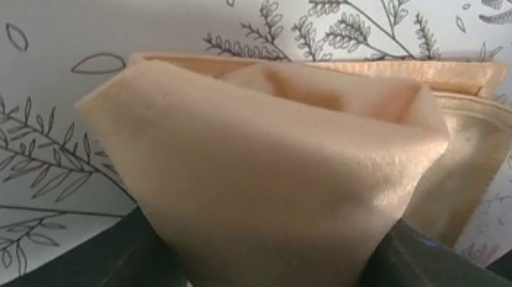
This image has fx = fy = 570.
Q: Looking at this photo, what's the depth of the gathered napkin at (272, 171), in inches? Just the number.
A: 3.9
